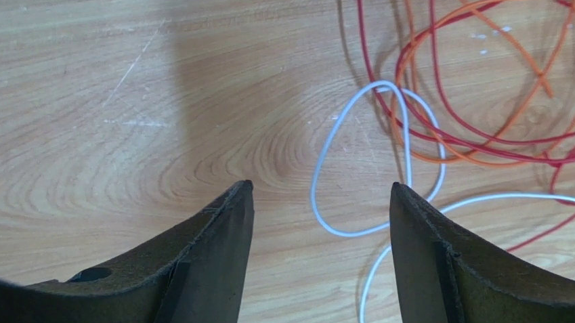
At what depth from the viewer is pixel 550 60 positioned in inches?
8.25

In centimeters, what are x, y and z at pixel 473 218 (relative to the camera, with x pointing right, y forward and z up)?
(10.1, 23.3, -3.1)

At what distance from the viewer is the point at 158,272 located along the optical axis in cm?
7.8

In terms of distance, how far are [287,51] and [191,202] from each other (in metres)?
0.08

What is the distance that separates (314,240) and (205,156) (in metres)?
0.07

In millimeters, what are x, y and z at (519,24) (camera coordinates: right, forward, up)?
(113, 202, 67)

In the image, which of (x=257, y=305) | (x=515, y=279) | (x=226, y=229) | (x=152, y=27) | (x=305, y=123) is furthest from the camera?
(x=257, y=305)

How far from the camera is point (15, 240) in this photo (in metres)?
0.20

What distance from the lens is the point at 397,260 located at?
5.25 inches

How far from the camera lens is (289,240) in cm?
21.8

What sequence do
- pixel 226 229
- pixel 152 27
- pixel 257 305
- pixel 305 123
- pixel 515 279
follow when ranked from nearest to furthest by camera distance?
pixel 515 279 < pixel 226 229 < pixel 152 27 < pixel 305 123 < pixel 257 305

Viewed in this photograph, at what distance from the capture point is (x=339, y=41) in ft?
0.63

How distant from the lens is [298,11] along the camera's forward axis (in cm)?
18.5

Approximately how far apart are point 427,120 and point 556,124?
77 mm

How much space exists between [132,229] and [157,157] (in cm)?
3.5

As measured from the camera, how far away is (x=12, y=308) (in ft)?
0.14

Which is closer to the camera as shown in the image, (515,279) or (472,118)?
(515,279)

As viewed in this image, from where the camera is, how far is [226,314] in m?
0.11

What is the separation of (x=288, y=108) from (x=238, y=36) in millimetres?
38

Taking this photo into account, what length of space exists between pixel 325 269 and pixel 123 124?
11.9 cm

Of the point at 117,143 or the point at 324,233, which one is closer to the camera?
the point at 117,143

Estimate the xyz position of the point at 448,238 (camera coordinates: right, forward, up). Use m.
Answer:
(0.036, 0.095, -0.017)
